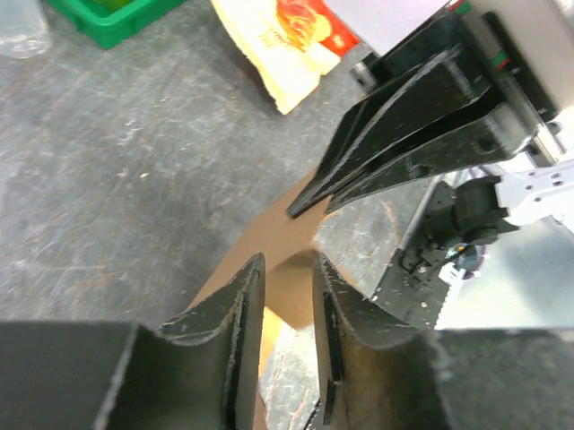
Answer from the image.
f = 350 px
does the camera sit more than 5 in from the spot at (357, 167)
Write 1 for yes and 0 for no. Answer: 1
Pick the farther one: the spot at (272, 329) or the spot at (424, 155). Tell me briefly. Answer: The spot at (272, 329) is further away.
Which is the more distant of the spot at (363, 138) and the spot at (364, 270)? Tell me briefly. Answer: My answer is the spot at (364, 270).
